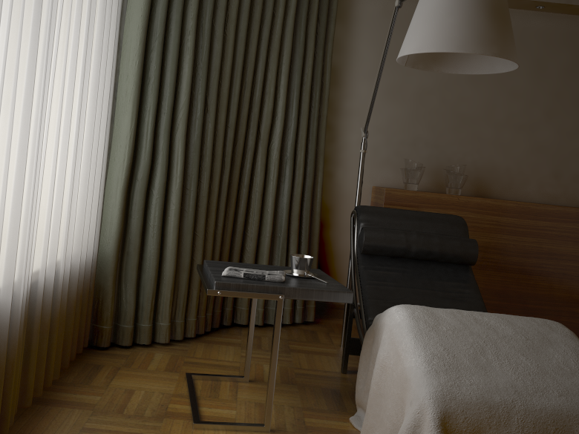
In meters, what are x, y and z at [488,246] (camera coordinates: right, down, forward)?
(1.18, 0.17, 4.01)

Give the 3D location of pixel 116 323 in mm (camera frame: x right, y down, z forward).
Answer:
(-838, 514, 3192)

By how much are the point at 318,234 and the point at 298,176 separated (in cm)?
41

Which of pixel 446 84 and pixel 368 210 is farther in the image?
pixel 446 84

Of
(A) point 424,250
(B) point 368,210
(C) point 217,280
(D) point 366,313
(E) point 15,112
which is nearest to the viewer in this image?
(E) point 15,112

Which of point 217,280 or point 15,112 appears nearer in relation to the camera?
point 15,112

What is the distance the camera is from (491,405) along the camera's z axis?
1.90 metres

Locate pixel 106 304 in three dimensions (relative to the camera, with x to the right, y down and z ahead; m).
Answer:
(-0.86, 0.41, 3.10)

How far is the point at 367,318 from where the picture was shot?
2.93 metres

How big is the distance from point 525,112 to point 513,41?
2.15 metres

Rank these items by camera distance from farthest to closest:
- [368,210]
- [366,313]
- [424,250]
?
[368,210], [424,250], [366,313]

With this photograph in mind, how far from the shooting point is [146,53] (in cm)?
309

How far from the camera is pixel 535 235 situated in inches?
158

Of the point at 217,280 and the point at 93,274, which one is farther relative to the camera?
the point at 93,274

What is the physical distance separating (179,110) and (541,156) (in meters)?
2.53

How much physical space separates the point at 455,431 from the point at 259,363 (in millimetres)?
1488

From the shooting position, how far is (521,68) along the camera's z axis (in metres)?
4.38

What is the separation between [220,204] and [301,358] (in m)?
0.92

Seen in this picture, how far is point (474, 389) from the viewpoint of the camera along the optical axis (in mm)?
1935

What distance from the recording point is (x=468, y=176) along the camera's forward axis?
4417 mm

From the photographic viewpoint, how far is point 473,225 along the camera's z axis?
157 inches

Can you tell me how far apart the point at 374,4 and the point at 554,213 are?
1738 millimetres

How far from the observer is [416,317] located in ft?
7.35
